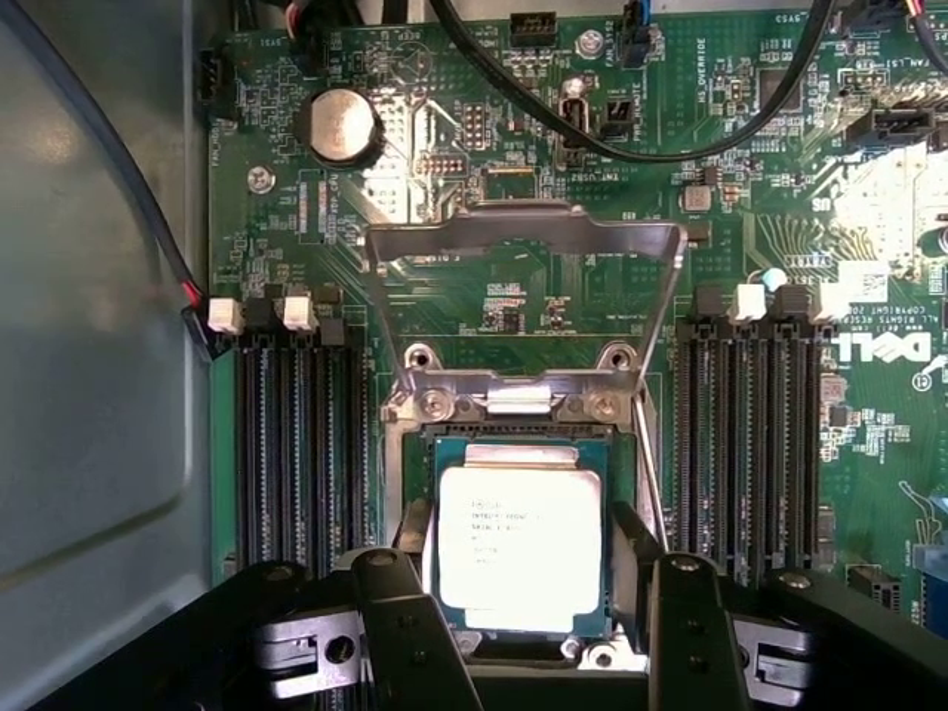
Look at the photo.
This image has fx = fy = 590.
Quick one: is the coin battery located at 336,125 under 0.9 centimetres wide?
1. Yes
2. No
2. No
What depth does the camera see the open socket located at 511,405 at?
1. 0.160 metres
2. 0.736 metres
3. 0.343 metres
1. 0.160 metres
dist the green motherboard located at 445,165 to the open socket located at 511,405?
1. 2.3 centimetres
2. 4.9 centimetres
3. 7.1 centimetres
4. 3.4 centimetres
3. 7.1 centimetres
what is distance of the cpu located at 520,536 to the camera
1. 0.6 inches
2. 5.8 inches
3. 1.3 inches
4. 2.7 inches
2. 5.8 inches
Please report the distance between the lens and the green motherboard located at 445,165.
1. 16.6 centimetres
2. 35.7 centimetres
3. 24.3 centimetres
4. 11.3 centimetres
1. 16.6 centimetres
